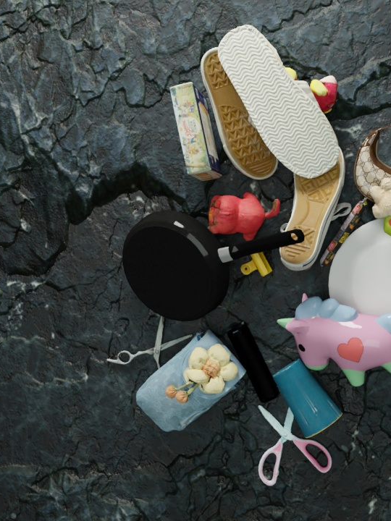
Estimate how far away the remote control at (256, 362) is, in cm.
120.2
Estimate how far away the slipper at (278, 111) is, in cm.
108.6
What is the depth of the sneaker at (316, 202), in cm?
113.7
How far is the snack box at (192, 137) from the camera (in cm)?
112.6
